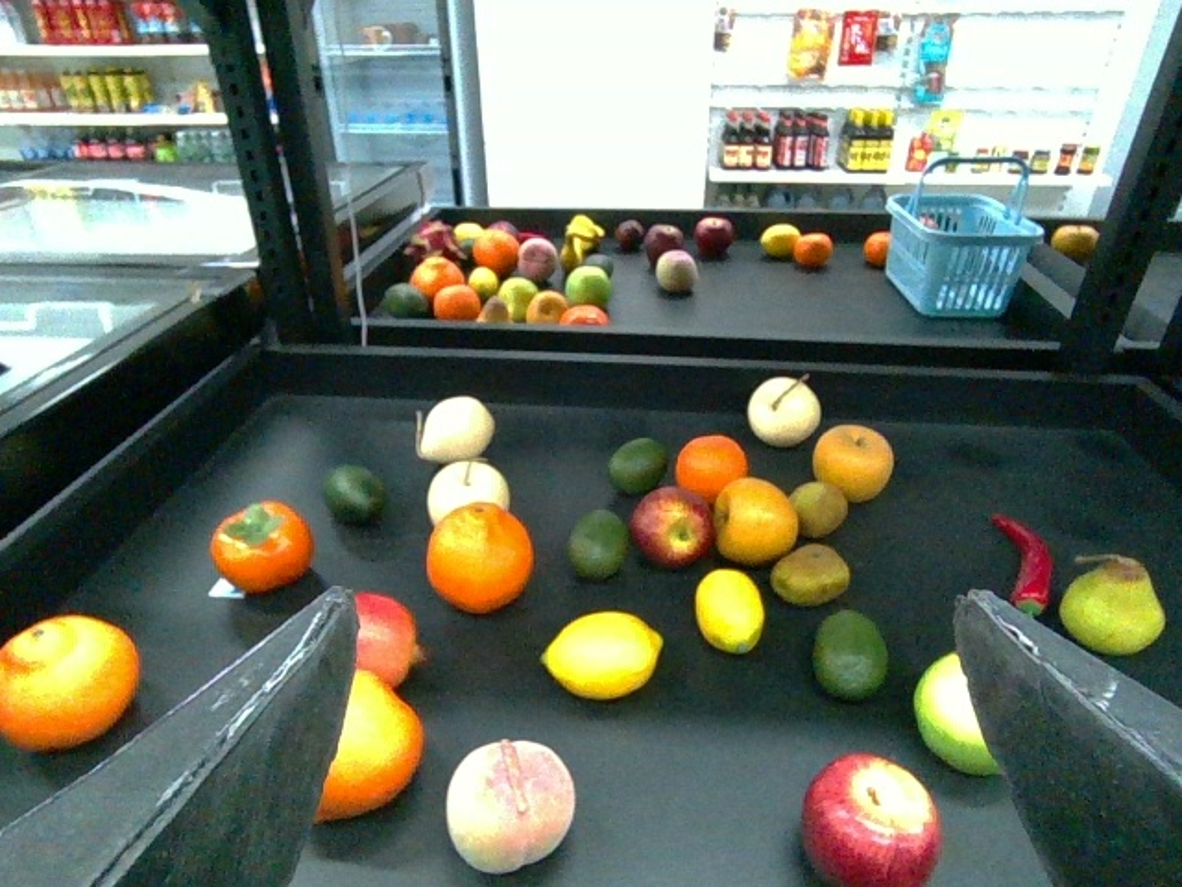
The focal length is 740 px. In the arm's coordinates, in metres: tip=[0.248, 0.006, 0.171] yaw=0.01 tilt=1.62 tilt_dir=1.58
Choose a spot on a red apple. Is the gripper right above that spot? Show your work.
Red apple: at (868, 825)
Where the gripper would land: below the image
Offset right in the image ~ 0.155 m
Offset up in the image ~ 0.222 m
Image right, in the arm's axes = (cos(yaw), sin(yaw)) = (cos(0.01), sin(0.01)) = (1.000, 0.010)
Image up, in the arm's axes = (-sin(yaw), cos(yaw)) = (-0.010, 1.000)
Move = offset right * image right + offset up * image up = 0.155 * (1.000, 0.010) + 0.222 * (-0.010, 1.000) = (0.153, 0.224) m
New position = tip + move = (0.248, 0.006) + (0.153, 0.224) = (0.401, 0.230) m
Distance to move = sqrt(0.153**2 + 0.224**2) = 0.271 m
Lined up (within 0.02 m)? 0.271 >= 0.02, so no
